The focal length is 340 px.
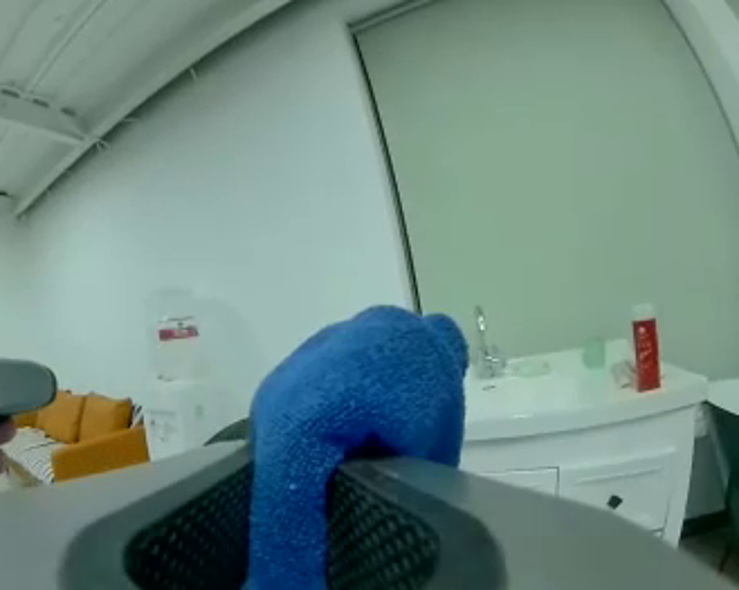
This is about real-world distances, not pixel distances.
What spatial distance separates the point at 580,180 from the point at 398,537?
1558 mm

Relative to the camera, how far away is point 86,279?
84.45 inches

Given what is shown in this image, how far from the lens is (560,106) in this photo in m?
1.283

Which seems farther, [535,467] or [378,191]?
[378,191]

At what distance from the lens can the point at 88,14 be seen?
1092 millimetres

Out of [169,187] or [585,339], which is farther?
[169,187]

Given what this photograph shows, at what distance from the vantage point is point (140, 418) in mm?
1770

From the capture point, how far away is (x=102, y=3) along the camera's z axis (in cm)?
107.2

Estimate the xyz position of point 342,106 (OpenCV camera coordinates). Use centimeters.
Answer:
(-9.7, -87.4, 143.9)

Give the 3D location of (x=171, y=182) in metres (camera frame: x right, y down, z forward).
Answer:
(-1.213, -0.708, 1.798)

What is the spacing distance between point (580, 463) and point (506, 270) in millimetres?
812

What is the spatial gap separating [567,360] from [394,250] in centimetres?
76.2

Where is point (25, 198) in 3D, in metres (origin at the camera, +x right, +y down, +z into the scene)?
(-3.699, -1.045, 2.412)

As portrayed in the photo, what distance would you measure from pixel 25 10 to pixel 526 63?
8.503 ft

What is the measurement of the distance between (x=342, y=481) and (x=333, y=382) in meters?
0.027

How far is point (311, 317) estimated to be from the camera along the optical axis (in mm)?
1480

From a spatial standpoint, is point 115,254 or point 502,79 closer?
point 502,79

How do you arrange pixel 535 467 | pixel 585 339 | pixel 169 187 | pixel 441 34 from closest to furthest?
1. pixel 535 467
2. pixel 585 339
3. pixel 441 34
4. pixel 169 187

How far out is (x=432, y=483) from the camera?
8.3 centimetres

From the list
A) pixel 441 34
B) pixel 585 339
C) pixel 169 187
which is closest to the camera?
pixel 585 339

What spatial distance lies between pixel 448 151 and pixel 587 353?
0.968 metres

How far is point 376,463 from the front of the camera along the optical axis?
93 millimetres

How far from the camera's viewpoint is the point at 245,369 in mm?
1580
